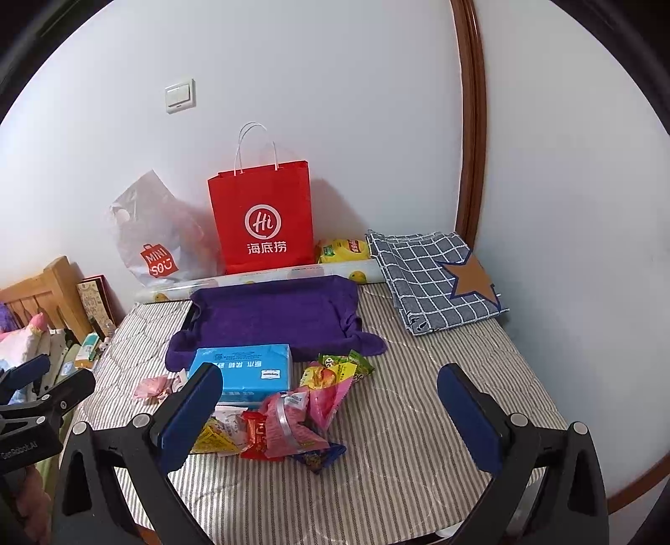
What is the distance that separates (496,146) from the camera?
50.1 cm

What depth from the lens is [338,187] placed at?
25.65 inches

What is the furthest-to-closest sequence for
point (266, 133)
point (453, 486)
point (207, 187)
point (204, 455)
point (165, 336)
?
point (207, 187), point (266, 133), point (165, 336), point (204, 455), point (453, 486)

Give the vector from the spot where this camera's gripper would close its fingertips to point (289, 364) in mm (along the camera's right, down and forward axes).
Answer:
(-60, 68, 228)

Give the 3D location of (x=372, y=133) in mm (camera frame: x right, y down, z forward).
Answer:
(111, -410, 577)

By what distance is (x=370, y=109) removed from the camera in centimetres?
53.9

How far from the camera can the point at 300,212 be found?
21.52 inches

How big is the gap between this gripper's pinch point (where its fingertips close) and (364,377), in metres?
0.28

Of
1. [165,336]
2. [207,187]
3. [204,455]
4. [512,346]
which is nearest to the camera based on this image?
[204,455]

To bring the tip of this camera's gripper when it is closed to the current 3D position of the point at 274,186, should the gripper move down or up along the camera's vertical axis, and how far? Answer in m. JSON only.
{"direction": "up", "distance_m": 0.259}

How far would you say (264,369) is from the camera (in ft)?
1.10

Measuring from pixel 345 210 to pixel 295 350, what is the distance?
43.7cm

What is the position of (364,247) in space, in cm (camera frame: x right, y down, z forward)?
(9.2, -11.7, 68.2)

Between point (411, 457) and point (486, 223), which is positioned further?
point (486, 223)

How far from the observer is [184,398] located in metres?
0.08

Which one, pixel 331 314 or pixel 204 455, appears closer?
pixel 204 455

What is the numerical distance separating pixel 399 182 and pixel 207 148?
0.53m

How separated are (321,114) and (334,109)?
0.116 ft

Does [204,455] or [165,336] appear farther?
[165,336]

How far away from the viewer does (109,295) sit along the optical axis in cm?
72.5

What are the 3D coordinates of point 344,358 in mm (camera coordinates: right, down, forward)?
(22, 101, 383)

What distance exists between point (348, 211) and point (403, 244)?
0.18 meters

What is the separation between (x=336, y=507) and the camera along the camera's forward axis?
225 millimetres

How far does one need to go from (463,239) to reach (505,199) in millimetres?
217

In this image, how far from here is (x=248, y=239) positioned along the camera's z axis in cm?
57.7

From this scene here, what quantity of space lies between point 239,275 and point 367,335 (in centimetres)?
32.8

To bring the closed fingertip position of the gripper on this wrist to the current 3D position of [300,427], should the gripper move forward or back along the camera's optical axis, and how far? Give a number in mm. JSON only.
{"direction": "forward", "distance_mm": 141}
